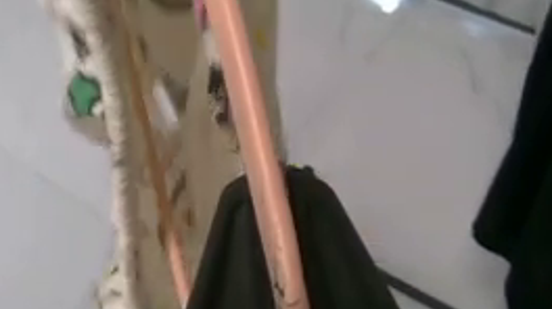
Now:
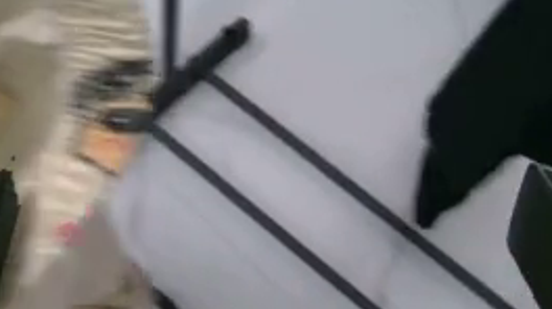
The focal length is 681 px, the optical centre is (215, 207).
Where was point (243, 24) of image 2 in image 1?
[309, 170]
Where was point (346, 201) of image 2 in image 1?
out of view
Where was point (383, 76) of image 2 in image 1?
[447, 192]
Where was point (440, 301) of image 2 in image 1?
out of view
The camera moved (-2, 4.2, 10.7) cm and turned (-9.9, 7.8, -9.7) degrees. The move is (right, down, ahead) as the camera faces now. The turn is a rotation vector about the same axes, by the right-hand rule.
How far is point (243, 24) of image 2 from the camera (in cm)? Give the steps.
Match in image 1: (309, 170)
Lens distortion: small
With the camera's turn undone = (309, 170) rotated by (9.9, -7.8, 9.7) degrees = (232, 60)
Shift in y = 60 - 24 = 36 px
Pixels from centre = 60 - 207 = -147 px
Depth = (focal length * move down - pixels from centre * move ahead) / shift = (681 * 4.2 - (-147) * 10.7) / 36 = (2860.2 - (-1572.9)) / 36 = 4433.1 / 36 = 123.1 cm
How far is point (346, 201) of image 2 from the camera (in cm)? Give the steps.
Match in image 1: out of view, so can't triangulate
Depth ≈ 111.1 cm
